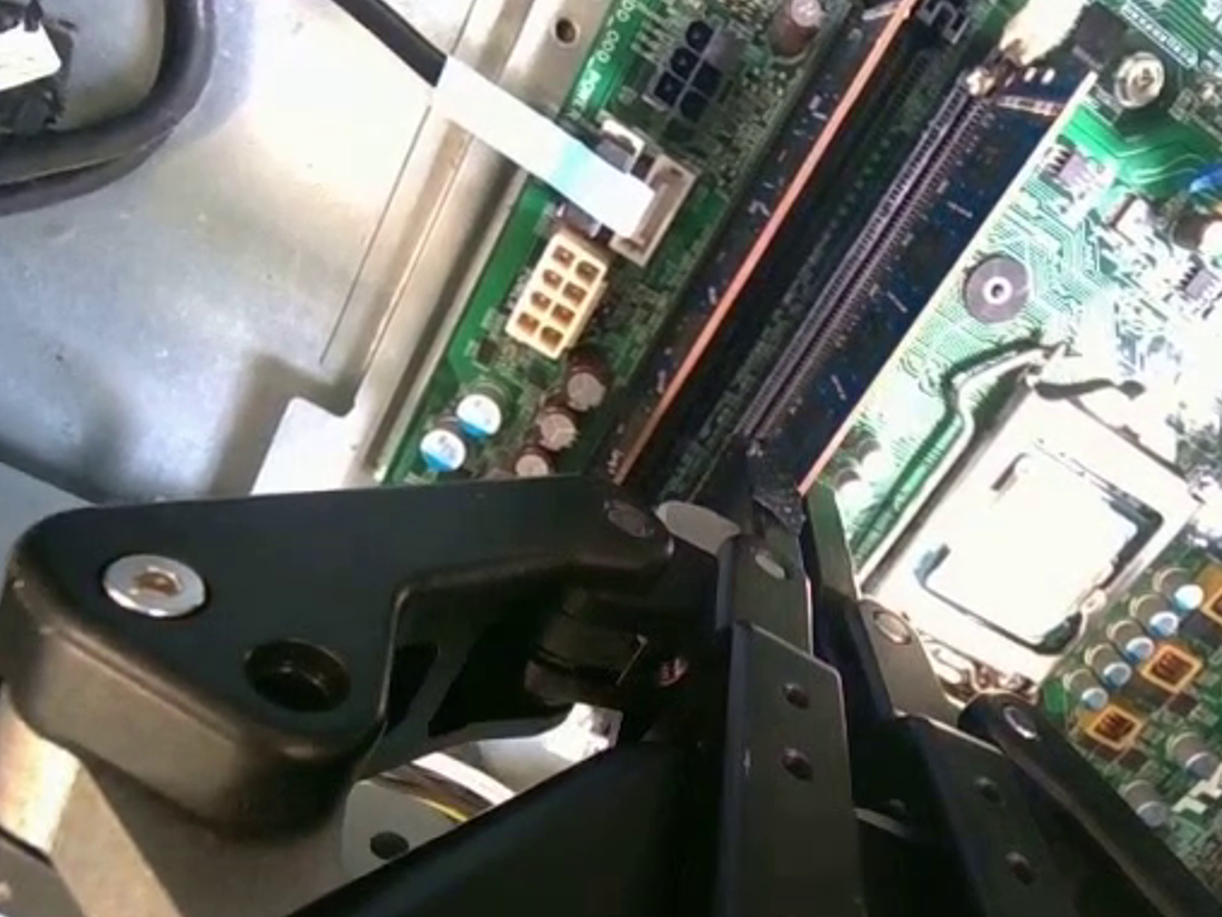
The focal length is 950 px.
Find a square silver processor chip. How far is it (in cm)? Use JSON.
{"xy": [1054, 509], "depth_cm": 18.9}
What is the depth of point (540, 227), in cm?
16.2
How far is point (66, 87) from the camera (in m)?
0.160
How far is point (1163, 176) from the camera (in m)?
0.165
